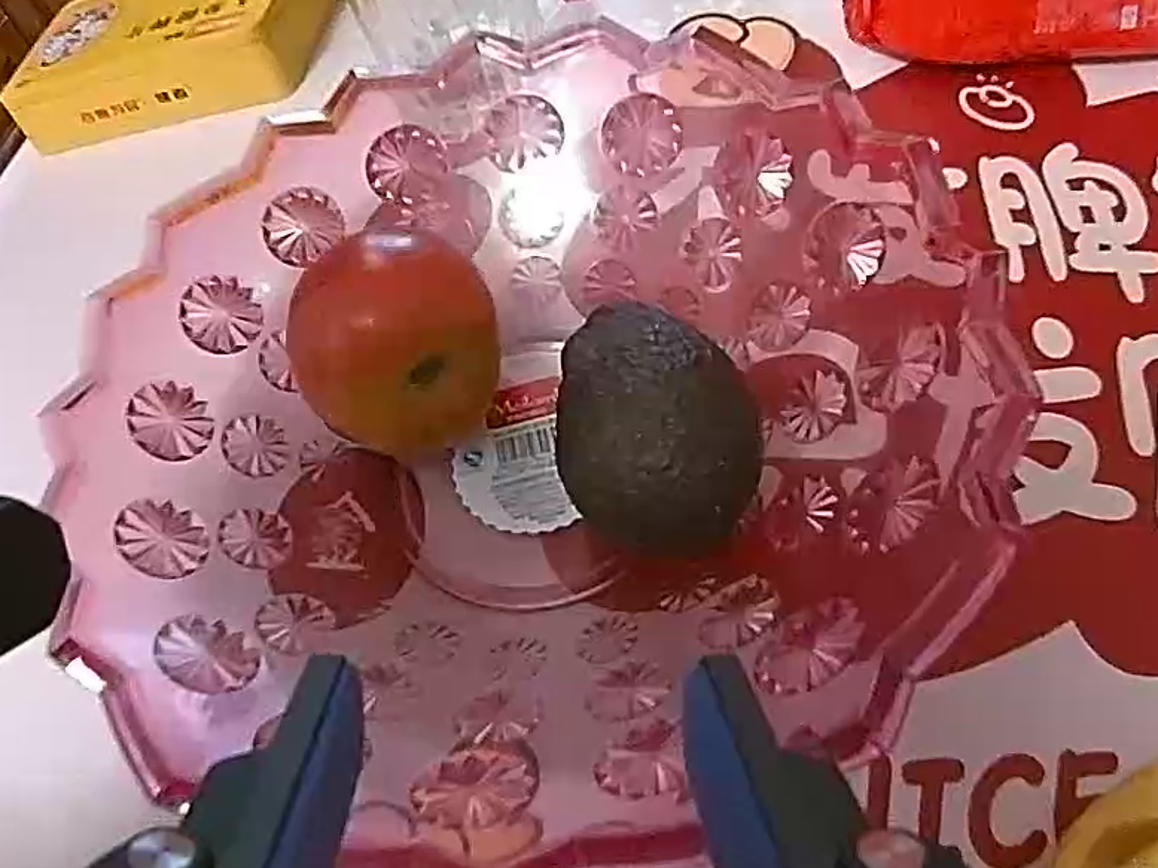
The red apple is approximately 6.4 cm in width.
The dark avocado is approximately 5.2 cm in width.
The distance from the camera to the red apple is 25.2 cm.
